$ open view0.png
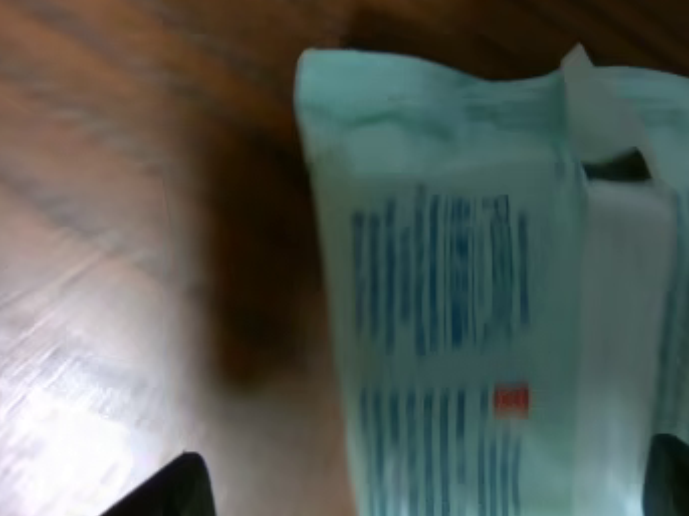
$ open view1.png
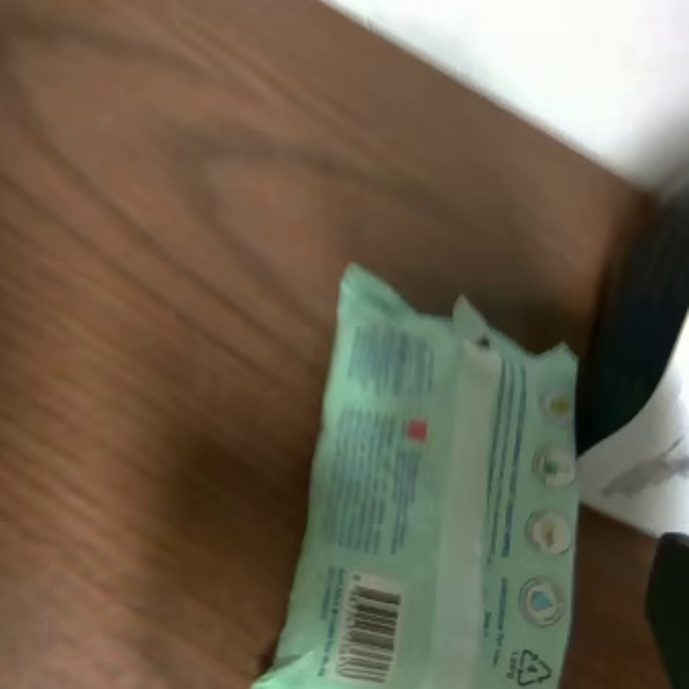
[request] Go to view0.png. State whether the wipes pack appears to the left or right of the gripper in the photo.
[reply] Right.
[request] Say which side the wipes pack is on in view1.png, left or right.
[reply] Right.
